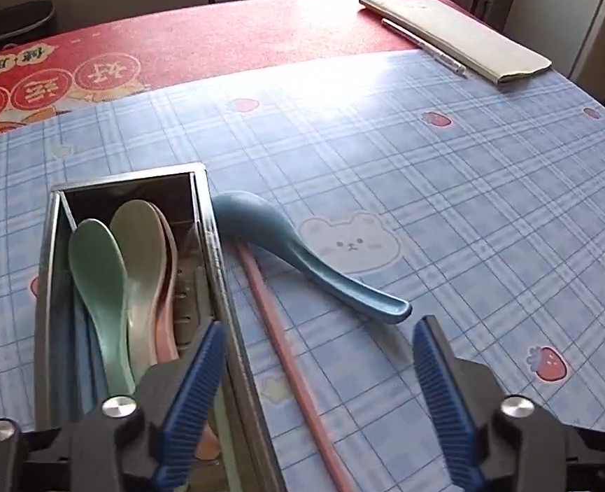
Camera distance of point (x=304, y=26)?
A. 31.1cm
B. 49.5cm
B
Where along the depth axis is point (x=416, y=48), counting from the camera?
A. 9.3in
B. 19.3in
B
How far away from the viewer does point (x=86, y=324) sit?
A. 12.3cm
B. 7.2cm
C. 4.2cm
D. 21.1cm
D
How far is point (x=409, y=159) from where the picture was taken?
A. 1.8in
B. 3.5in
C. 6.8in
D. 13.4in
D
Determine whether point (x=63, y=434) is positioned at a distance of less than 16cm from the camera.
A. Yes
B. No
A
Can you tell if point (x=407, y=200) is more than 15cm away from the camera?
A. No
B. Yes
B
